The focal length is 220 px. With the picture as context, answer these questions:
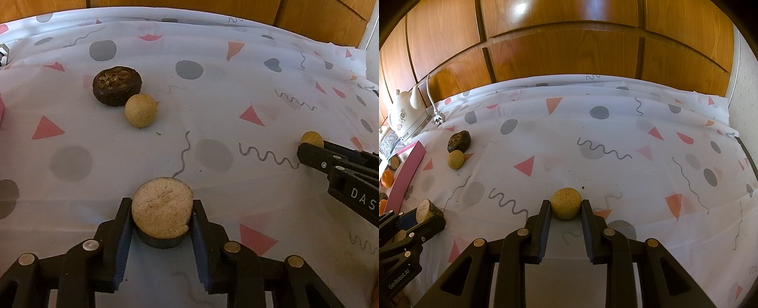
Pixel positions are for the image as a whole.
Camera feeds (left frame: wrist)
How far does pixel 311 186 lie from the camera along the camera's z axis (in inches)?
6.31

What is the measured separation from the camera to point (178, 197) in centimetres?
10.6

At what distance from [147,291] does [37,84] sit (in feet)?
0.660

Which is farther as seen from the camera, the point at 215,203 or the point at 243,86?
the point at 243,86

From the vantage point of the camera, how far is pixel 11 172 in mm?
108

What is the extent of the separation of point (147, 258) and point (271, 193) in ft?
0.319

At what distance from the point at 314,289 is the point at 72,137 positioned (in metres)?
0.166

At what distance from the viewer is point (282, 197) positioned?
5.82 inches

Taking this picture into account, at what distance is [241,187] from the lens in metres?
0.146

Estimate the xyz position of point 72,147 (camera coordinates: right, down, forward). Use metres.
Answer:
(-0.082, -0.004, 0.134)

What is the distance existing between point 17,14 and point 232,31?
0.394 meters

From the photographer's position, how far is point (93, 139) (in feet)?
0.469

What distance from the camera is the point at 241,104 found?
0.210m

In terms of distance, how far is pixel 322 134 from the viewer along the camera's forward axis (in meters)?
0.212

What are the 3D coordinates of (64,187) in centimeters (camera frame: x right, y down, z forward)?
(-7.6, 2.2, 11.4)

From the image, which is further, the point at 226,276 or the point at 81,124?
the point at 81,124

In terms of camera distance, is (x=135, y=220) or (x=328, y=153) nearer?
(x=135, y=220)
